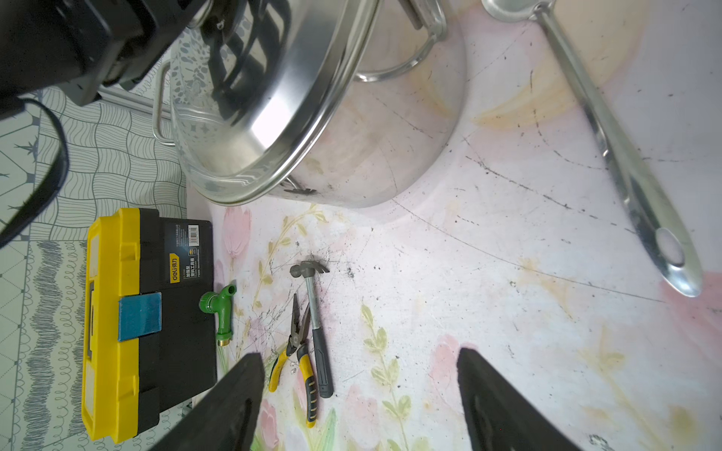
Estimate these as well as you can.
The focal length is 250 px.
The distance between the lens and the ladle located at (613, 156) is 18.5 cm.
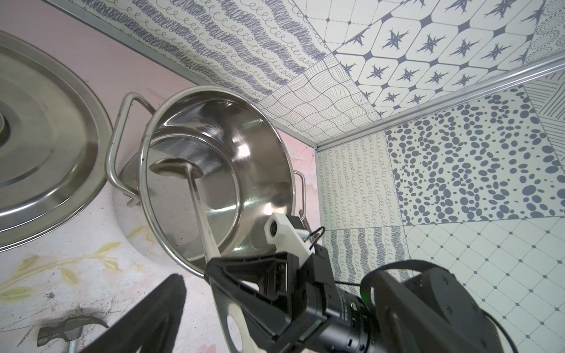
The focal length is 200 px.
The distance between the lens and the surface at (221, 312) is 17.5 cm.
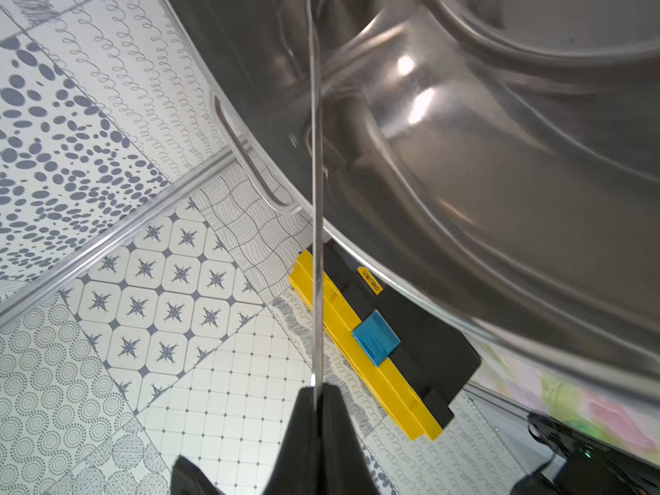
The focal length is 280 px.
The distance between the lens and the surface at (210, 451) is 58.2 cm.
